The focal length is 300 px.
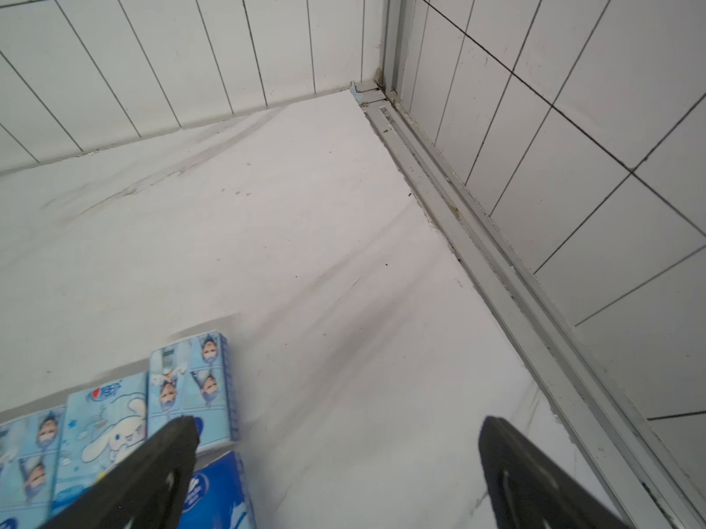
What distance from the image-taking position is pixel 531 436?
0.711 feet

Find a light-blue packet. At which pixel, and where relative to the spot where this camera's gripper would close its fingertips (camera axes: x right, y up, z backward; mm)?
(189, 389), offset (-108, -30, -103)

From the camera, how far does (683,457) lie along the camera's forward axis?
229 mm

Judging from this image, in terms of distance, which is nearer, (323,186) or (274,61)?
(323,186)

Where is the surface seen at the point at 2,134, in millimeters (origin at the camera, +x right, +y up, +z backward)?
(-434, 150, -340)

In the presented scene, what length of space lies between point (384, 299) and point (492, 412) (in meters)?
0.11

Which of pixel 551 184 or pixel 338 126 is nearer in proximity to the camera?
pixel 551 184

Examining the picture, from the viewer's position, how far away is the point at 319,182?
344mm

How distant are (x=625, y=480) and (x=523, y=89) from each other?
0.991 ft

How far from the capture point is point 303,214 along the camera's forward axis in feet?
1.05

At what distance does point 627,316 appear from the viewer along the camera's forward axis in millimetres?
251

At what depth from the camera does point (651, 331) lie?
0.24 m

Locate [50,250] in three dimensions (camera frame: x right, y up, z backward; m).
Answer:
(-0.315, 0.014, -0.290)

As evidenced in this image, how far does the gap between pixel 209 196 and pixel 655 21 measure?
0.39 m

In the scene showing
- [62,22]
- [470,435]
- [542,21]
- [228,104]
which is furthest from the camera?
[228,104]

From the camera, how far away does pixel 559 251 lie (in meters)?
0.29

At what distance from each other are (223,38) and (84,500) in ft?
1.45

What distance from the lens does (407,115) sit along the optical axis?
456 mm
